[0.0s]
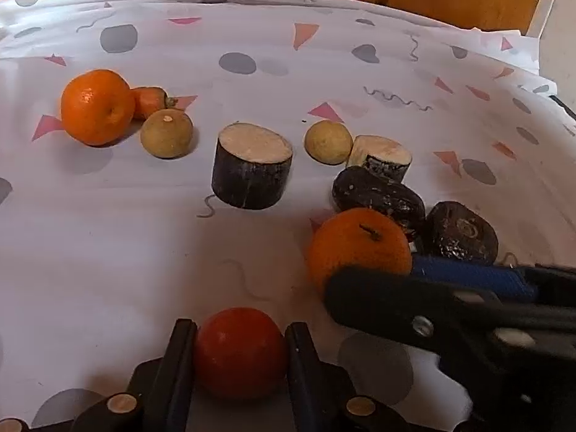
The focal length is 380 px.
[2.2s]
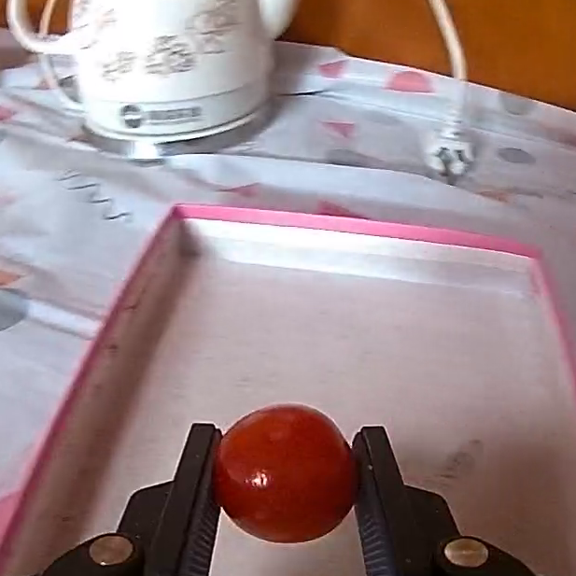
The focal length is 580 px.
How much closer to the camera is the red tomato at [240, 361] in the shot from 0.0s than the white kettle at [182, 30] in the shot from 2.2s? 23.4cm
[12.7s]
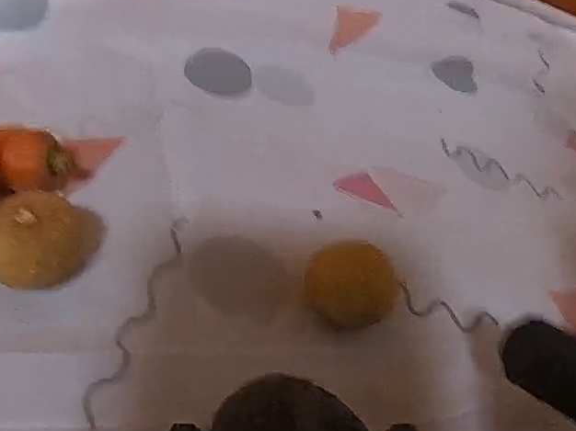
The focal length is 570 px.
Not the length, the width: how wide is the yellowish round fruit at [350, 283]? About 2.8cm
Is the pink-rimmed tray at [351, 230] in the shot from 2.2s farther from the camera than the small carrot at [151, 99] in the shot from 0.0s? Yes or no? Yes
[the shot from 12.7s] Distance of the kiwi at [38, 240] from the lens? About 12.9cm
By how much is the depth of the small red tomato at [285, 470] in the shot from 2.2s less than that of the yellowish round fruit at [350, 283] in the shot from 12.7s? 5.8cm
